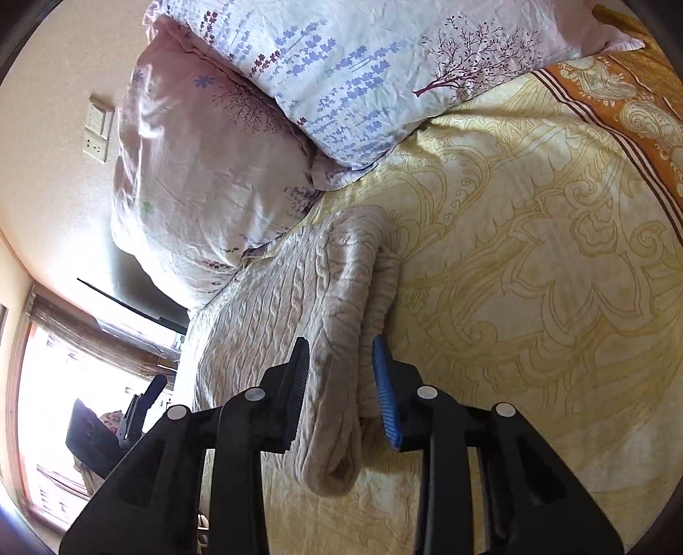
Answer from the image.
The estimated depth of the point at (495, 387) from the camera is 10.8 centimetres.
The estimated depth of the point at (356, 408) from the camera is 12.4 centimetres.
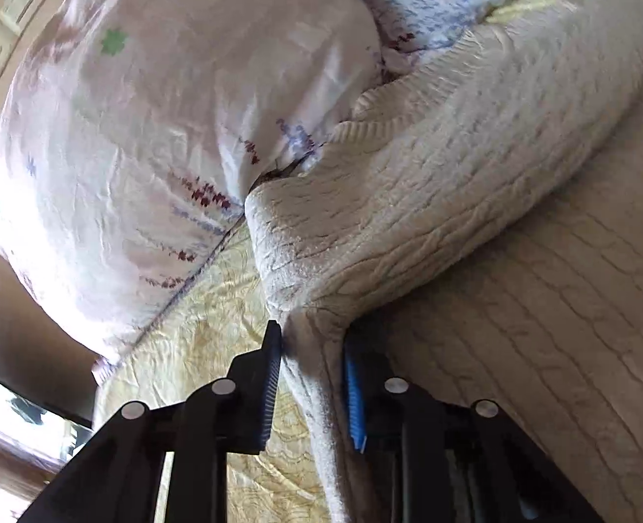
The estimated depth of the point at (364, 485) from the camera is 7.4 centimetres.
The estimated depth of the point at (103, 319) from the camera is 26.0 centimetres.
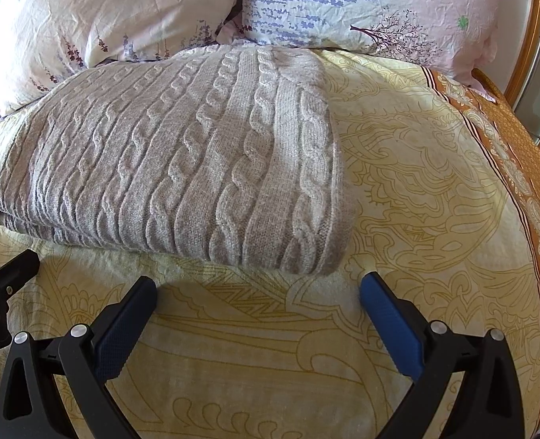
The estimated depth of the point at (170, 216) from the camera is 8.2 centimetres.
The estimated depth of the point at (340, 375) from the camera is 8.7 centimetres.
